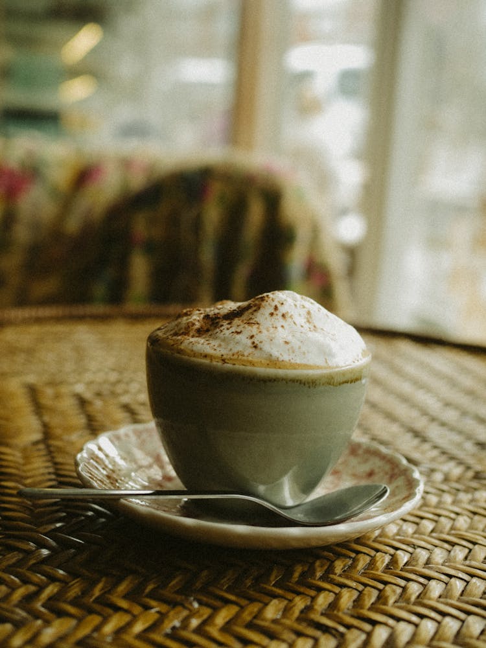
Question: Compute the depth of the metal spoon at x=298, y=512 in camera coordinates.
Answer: approx. 44.0 cm

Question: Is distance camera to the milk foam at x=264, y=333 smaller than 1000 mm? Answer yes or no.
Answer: yes

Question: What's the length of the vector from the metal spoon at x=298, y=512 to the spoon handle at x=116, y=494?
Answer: approx. 8.1 cm

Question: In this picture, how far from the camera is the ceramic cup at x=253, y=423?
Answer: approx. 41.5 cm

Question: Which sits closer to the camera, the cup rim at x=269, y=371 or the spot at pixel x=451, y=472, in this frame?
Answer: the cup rim at x=269, y=371

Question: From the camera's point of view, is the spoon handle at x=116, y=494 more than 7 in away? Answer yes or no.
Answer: yes

